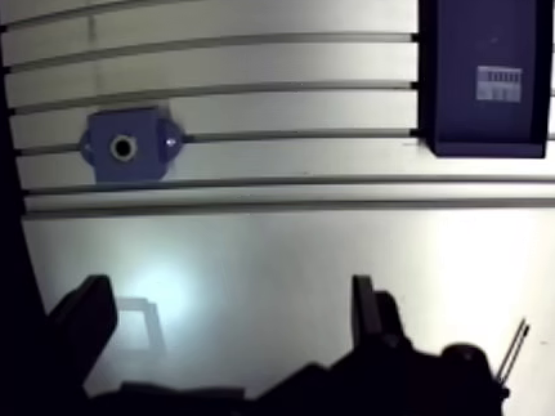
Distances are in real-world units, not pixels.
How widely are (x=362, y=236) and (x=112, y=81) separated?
12.55 inches

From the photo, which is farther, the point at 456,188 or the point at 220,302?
the point at 220,302

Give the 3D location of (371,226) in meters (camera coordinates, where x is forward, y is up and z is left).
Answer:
(0.523, -0.019, -0.101)

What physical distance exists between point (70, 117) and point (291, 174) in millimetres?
259

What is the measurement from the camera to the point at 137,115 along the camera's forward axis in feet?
1.596

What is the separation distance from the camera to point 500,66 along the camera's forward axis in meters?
0.458

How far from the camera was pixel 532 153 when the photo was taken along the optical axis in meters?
0.464

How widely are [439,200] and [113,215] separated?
364 millimetres

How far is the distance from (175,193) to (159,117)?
8.9 centimetres

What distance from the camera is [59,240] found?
55.4 centimetres

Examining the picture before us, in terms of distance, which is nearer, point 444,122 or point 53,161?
point 444,122

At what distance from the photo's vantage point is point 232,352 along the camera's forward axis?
1.933ft

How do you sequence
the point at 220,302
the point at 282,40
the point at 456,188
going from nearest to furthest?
1. the point at 282,40
2. the point at 456,188
3. the point at 220,302

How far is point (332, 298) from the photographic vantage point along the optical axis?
0.554m

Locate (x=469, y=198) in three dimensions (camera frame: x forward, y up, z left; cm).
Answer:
(51.6, 1.1, -21.1)

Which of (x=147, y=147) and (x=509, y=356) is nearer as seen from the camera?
(x=147, y=147)

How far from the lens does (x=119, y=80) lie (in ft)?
1.636

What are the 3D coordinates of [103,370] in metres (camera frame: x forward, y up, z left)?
(0.617, -0.217, 0.240)

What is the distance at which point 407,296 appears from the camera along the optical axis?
54.9 centimetres

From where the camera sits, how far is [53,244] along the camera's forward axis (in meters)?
0.556

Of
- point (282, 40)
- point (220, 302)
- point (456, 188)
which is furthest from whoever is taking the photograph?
point (220, 302)

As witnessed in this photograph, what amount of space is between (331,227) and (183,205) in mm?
164
